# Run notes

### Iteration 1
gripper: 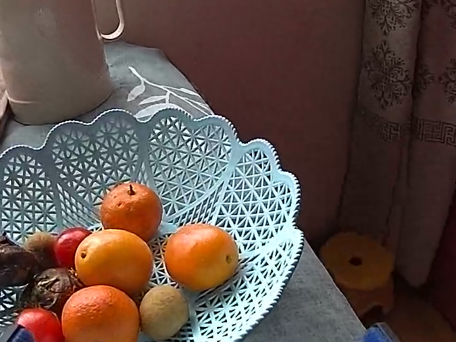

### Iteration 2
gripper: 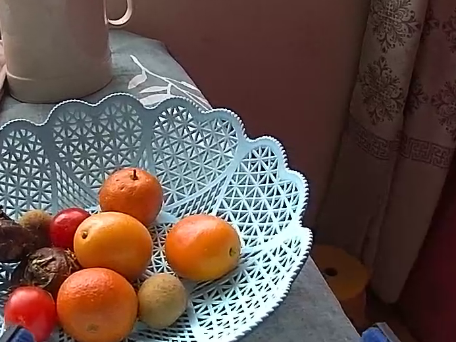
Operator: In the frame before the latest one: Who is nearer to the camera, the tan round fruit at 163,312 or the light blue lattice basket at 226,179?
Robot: tan round fruit
